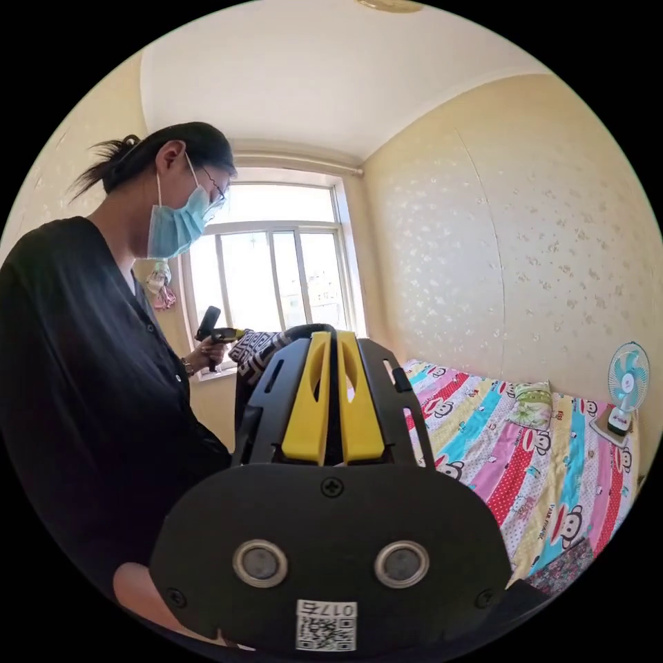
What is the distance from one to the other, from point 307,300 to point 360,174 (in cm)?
176.7

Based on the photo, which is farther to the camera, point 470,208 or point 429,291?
point 429,291

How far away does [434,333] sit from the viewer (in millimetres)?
1652

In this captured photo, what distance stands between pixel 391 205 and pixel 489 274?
122.9 centimetres

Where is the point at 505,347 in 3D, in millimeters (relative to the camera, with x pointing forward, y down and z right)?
(1058, 68, 1241)

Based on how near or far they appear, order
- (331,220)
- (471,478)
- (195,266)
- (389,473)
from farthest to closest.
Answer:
(331,220) > (195,266) > (471,478) > (389,473)

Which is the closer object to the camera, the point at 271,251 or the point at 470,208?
the point at 470,208

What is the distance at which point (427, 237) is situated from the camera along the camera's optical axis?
57.45 inches

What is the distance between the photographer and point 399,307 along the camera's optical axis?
78.30 inches

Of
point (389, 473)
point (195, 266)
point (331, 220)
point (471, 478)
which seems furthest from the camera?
point (331, 220)

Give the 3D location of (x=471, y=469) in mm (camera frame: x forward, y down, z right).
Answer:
(605, 580, 612)

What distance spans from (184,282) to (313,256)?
4.617ft

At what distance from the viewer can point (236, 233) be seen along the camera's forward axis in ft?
5.64

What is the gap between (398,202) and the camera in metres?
1.60

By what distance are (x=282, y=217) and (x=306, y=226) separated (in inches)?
12.00

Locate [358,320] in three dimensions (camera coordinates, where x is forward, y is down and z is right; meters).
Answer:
(2.263, -0.197, 0.298)

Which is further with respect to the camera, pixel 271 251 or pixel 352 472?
pixel 271 251

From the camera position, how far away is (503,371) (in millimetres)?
1087

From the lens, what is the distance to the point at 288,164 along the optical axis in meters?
1.59

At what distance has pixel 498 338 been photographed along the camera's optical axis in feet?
3.61

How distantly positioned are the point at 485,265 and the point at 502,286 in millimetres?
197

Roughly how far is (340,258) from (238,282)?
119.5 centimetres

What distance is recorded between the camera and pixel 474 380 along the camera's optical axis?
124.4 cm
